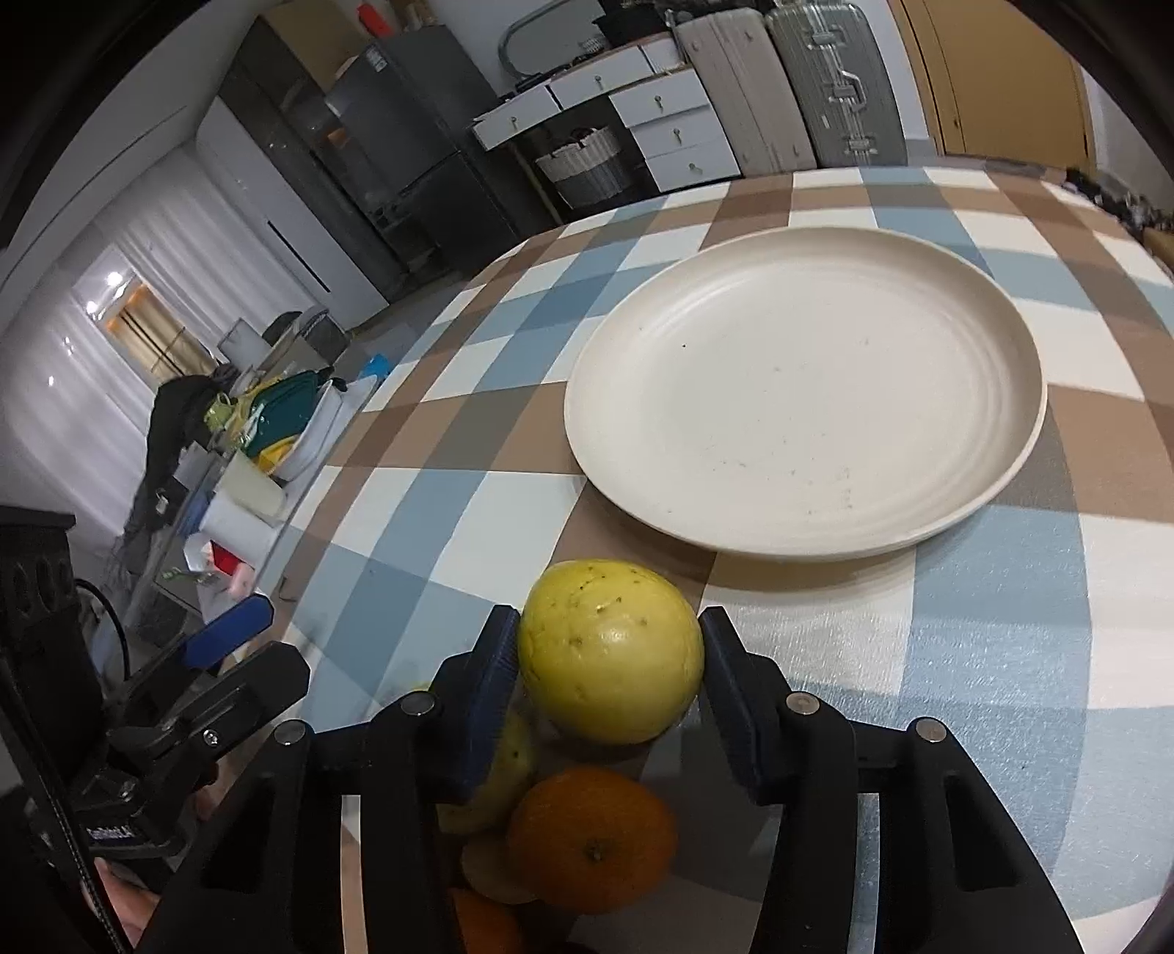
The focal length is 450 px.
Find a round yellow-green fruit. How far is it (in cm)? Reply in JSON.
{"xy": [609, 641], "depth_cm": 9.9}
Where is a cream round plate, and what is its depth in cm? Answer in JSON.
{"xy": [797, 392], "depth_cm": 17.0}
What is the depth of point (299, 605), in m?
0.256
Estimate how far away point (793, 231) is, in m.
0.197
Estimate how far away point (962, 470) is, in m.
0.117
